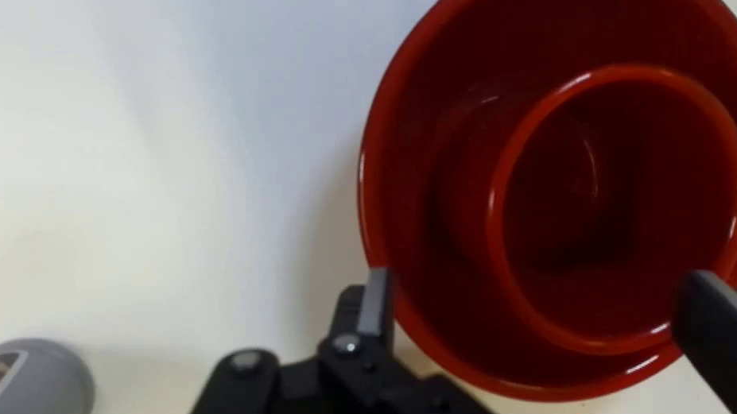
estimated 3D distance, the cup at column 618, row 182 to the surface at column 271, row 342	16.3 centimetres
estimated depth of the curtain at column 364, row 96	No curtain in this image
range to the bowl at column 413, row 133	22.2 centimetres
